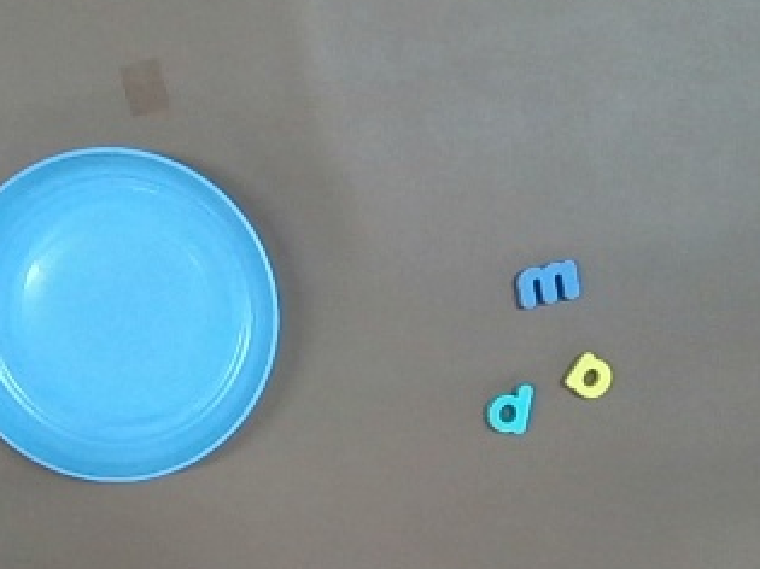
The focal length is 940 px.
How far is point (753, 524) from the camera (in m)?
0.604
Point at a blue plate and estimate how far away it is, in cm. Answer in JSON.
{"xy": [112, 317], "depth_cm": 56.8}
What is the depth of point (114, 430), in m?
0.577
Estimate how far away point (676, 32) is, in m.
0.555
